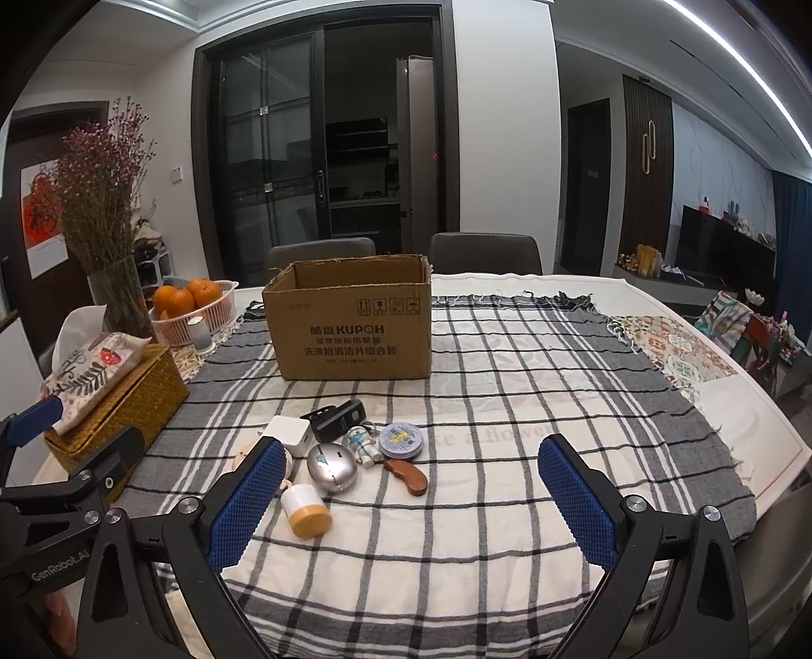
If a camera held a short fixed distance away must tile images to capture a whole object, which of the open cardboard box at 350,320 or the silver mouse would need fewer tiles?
the silver mouse
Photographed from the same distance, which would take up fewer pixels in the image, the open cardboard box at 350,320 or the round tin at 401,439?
the round tin
